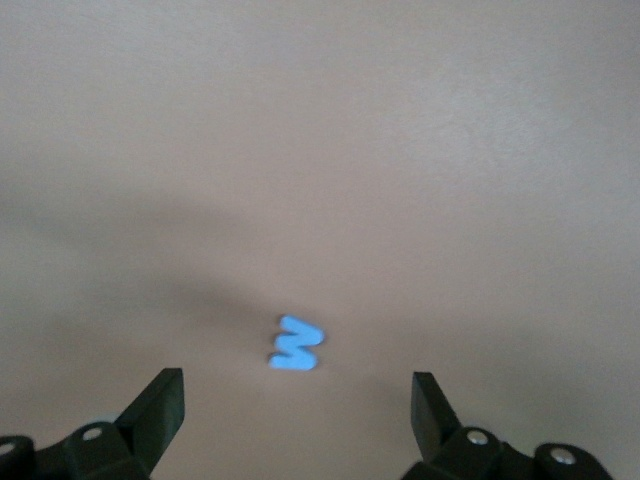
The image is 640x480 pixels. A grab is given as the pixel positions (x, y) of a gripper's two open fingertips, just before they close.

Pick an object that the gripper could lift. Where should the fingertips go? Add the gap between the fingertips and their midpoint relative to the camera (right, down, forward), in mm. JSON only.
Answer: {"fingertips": [[263, 334], [332, 354]], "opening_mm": 52, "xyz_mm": [-18, 72, 277]}

